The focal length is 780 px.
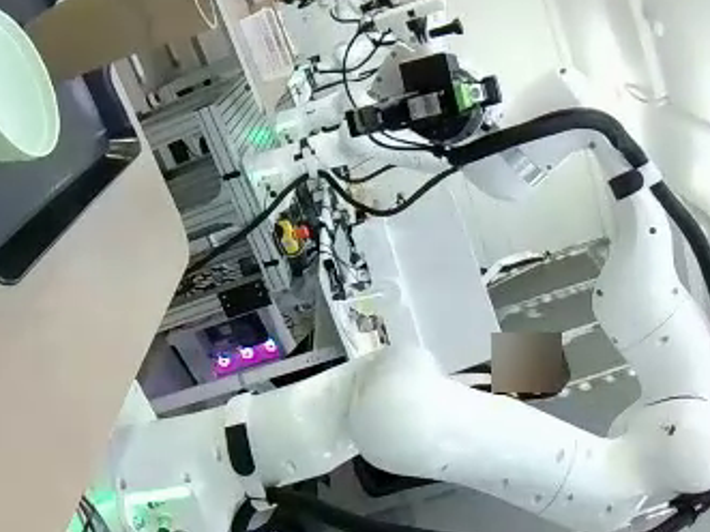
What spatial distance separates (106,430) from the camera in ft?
1.883

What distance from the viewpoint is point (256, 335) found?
3.035m

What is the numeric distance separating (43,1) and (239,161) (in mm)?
1507

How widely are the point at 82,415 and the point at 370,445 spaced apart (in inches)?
13.18

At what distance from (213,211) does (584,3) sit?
9.041 feet

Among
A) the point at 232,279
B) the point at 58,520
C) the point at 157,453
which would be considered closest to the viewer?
the point at 58,520

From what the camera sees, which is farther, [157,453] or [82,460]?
[157,453]

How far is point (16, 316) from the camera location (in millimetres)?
498

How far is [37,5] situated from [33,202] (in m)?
0.246

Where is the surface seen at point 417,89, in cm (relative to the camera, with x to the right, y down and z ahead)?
(6.3, -17.8, 76.9)

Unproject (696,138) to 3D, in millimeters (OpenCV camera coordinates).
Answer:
(1539, -602, 3276)

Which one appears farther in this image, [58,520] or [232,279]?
[232,279]

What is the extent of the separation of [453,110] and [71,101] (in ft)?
1.210

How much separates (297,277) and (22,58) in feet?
6.524

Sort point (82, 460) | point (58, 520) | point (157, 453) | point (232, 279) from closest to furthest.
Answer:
point (58, 520)
point (82, 460)
point (157, 453)
point (232, 279)

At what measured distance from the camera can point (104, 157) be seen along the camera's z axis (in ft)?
2.387

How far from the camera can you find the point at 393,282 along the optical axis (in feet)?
8.210

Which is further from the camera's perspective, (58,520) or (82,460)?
(82,460)

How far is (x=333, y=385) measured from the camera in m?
0.845

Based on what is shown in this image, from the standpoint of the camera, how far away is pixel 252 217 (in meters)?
2.267

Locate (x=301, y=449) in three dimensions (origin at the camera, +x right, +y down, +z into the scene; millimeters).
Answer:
(-57, 198, 824)

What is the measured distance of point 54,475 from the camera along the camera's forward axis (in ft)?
1.565

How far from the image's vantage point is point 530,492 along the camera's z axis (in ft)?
2.559
